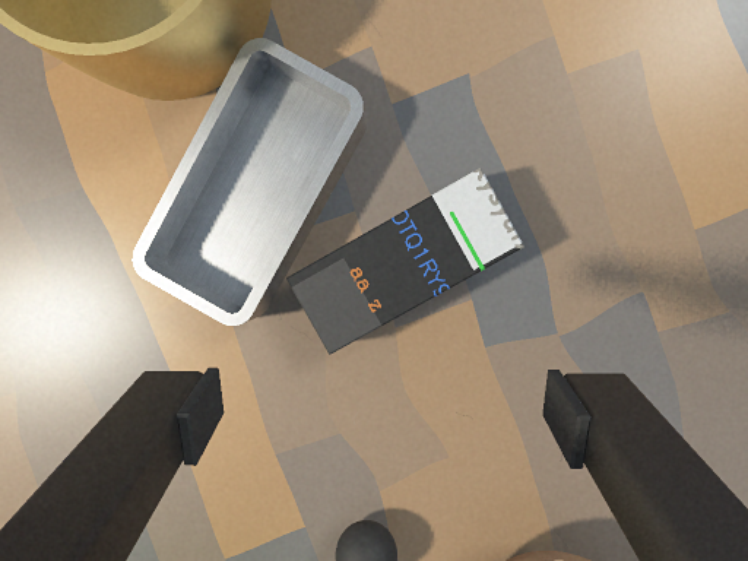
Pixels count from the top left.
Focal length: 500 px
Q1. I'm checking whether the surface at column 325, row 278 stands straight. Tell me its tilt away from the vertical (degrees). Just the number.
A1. 90

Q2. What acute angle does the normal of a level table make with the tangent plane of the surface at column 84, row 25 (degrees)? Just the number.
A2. 89

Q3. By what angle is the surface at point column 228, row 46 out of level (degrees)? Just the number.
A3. 87

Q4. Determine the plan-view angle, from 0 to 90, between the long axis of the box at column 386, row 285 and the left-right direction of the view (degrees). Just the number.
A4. 29

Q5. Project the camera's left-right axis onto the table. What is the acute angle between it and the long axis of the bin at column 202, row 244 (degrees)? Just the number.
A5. 61

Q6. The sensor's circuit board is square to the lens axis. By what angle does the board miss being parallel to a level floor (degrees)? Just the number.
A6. 3

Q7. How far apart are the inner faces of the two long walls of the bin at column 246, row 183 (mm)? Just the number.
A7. 49

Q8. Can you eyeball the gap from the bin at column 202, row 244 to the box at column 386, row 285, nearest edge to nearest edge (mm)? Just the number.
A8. 6

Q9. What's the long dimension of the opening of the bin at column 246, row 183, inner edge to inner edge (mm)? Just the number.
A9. 106

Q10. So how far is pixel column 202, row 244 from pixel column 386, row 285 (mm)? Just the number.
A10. 94

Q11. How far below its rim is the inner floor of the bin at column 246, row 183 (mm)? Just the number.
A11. 22

